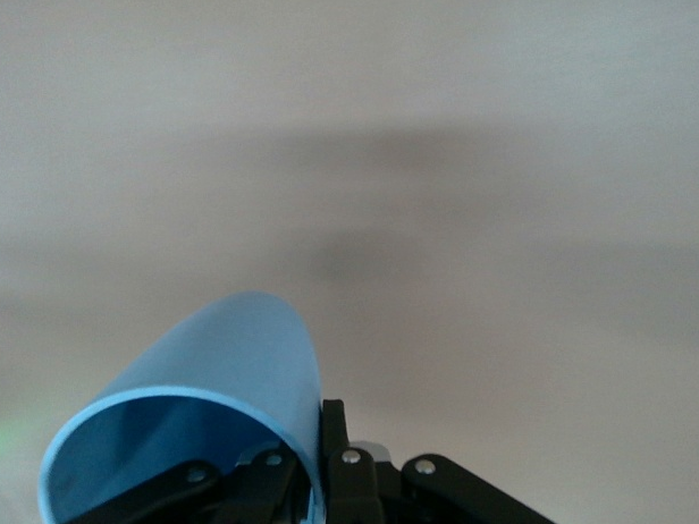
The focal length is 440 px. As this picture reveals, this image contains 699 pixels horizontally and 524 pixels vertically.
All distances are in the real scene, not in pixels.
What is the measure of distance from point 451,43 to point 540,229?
15.4 cm

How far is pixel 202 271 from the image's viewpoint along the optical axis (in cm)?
46.1

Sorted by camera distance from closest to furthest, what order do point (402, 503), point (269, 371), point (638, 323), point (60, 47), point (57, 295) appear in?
point (402, 503), point (269, 371), point (638, 323), point (60, 47), point (57, 295)

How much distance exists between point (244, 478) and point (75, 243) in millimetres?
501

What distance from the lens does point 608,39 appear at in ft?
0.94

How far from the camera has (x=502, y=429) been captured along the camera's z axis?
0.41 meters

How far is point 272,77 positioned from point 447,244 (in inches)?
7.95

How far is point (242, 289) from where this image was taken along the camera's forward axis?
45.1 centimetres

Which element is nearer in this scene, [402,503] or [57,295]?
[402,503]

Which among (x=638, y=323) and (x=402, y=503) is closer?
(x=402, y=503)

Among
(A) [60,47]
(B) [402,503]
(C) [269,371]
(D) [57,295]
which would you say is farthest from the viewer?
(D) [57,295]

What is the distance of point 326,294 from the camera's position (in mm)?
420

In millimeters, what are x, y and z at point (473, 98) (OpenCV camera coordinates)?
(92, -121, 323)

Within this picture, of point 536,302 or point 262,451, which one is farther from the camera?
point 536,302

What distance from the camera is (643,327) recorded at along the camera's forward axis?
0.34 m

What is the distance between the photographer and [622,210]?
1.034ft

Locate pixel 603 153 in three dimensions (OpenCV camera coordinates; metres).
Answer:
(0.179, -0.077, 0.308)

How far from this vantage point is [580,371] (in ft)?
1.20

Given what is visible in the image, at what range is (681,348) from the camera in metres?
0.33

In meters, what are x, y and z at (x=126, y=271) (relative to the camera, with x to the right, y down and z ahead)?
(-0.254, 0.011, 0.497)

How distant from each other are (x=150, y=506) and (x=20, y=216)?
1.851 feet

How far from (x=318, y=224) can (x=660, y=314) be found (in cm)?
28.3

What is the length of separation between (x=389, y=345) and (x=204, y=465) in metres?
0.32
